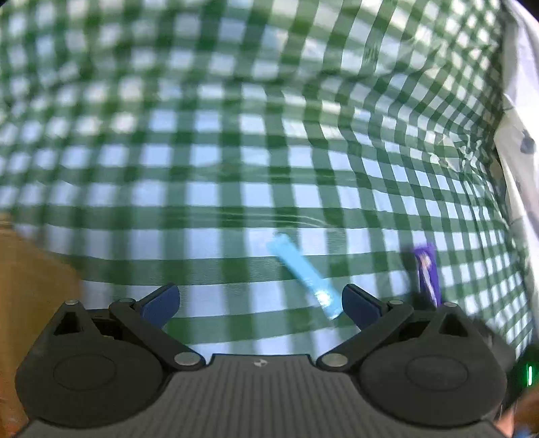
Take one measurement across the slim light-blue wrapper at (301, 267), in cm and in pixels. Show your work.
Real span ~ 10.9 cm
Edge pixels: (274, 236), (340, 313)
Span in pixels = sqrt((340 - 274)**2 + (313 - 236)**2) = 101 px
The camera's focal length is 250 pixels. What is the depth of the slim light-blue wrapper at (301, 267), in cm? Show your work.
Distance from the camera = focal length * real span / span in pixels = 250 * 10.9 / 101 = 27.0 cm
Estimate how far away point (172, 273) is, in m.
0.228
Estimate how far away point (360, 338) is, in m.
0.069
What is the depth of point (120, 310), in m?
0.081
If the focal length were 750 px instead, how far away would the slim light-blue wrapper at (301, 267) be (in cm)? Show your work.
Distance from the camera = focal length * real span / span in pixels = 750 * 10.9 / 101 = 80.9 cm
